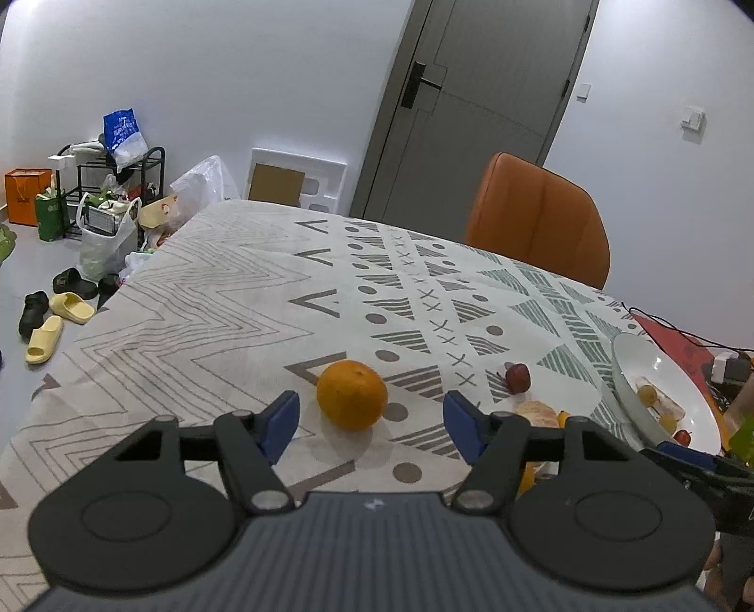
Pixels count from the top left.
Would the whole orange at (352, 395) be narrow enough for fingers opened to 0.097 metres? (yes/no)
Yes

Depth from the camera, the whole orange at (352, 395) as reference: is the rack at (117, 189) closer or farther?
Farther

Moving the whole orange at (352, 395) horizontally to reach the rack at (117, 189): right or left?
Left

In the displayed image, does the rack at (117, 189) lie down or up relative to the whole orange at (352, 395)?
Up

